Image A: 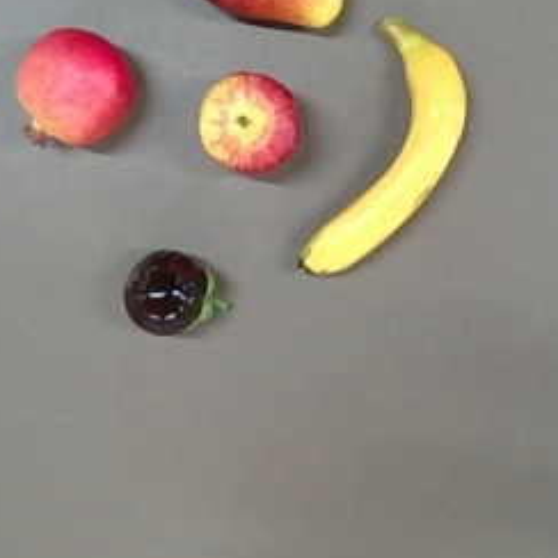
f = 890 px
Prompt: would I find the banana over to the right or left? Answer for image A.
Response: right

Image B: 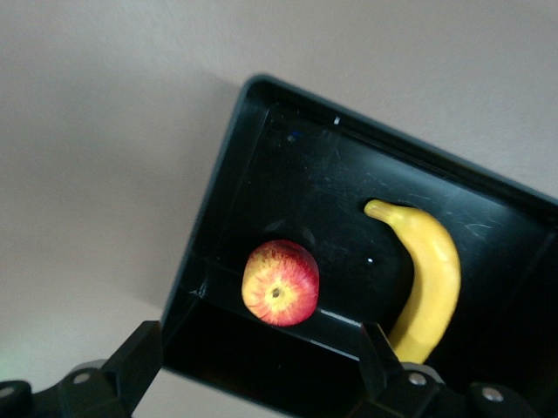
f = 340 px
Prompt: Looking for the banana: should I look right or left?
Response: right

